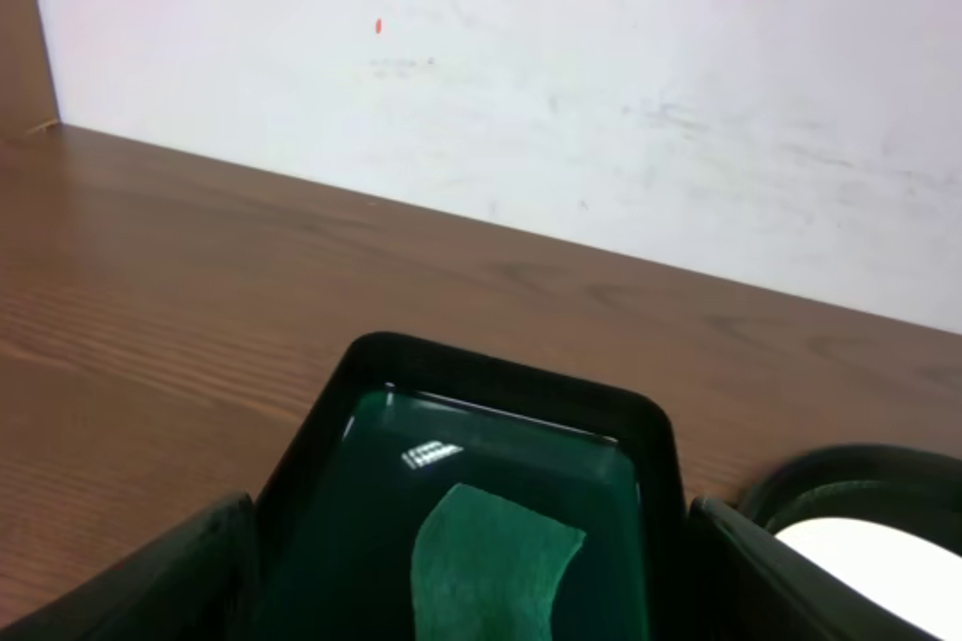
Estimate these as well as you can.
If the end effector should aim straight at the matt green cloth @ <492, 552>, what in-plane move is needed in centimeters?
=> 1.0 to the right, then 12.7 down
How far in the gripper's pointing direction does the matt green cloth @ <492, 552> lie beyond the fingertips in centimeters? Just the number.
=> 10.9
